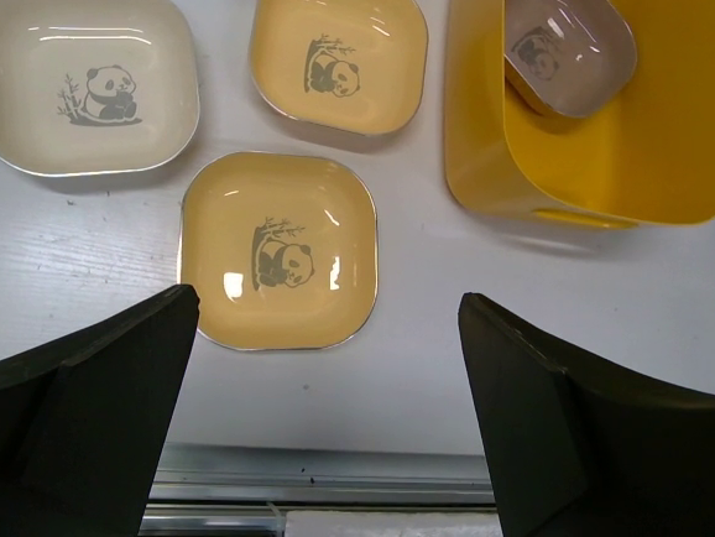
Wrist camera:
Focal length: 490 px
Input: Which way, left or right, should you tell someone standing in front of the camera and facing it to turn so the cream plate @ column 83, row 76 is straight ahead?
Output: right
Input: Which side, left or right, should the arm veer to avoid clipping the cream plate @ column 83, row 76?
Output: right
